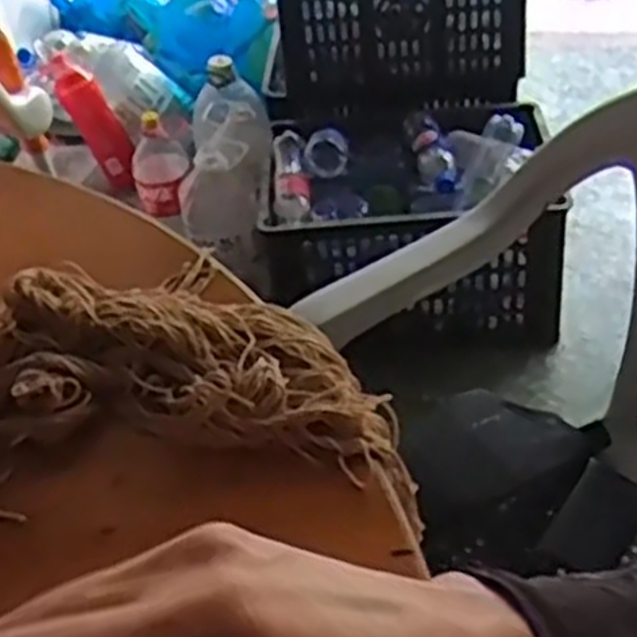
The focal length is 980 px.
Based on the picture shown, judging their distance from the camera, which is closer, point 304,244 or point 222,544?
point 222,544

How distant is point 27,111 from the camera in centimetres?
151.9

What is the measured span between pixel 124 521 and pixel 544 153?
55.4cm

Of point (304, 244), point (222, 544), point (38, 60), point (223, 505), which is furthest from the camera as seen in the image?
point (38, 60)

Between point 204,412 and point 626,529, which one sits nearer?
point 204,412

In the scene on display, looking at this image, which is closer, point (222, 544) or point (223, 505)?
point (222, 544)

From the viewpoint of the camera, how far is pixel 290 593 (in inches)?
7.80

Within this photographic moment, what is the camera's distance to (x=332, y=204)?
1.596 m

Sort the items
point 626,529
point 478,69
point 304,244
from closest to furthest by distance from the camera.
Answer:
point 626,529 → point 304,244 → point 478,69

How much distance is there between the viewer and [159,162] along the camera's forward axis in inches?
71.83

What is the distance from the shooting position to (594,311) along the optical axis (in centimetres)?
171.3

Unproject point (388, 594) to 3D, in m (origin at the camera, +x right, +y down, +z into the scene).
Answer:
(0.016, 0.063, 0.224)

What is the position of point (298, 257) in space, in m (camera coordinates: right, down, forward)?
(-0.031, -0.098, 1.560)

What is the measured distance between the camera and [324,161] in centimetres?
161.8

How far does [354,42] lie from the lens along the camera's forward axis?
5.591 ft

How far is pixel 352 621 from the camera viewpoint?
0.675 ft

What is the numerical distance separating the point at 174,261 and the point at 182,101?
1.475 m

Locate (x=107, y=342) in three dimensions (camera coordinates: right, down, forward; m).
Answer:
(-0.124, 0.014, 0.579)

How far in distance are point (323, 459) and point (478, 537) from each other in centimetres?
45.7

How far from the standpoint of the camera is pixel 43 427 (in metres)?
0.552

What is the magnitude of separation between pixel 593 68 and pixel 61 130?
3.959 ft

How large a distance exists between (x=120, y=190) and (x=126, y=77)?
0.860ft

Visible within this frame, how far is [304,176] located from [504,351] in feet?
1.496
